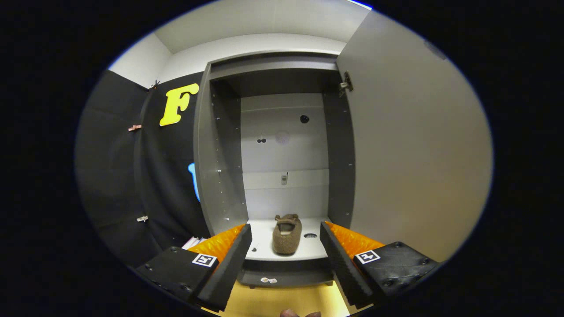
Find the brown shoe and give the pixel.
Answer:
(287, 234)

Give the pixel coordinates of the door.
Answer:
[414, 145]

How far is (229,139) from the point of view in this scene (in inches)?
16.26

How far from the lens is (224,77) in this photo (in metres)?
0.28

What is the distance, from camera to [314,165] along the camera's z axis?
1.777 feet

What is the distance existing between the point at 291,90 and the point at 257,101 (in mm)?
144

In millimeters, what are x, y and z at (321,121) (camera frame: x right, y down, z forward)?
(143, -192, 528)

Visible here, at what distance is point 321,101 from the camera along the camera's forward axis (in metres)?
0.52

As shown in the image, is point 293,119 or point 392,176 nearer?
point 392,176

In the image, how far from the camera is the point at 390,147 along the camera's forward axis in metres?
0.17

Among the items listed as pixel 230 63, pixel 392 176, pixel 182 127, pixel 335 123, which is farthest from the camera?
pixel 182 127

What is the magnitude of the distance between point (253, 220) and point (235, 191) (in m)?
0.18

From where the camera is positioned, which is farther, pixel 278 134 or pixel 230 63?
pixel 278 134

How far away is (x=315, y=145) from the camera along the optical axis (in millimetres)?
537

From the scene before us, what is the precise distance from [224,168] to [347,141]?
1.094 feet

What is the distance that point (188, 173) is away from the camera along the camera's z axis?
592 mm

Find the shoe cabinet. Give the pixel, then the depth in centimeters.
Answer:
(282, 145), 53.7 centimeters

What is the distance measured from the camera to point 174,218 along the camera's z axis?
543 millimetres

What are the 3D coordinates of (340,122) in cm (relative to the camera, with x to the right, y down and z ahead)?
(15.4, -13.3, 36.2)

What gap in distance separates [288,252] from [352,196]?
22.5cm
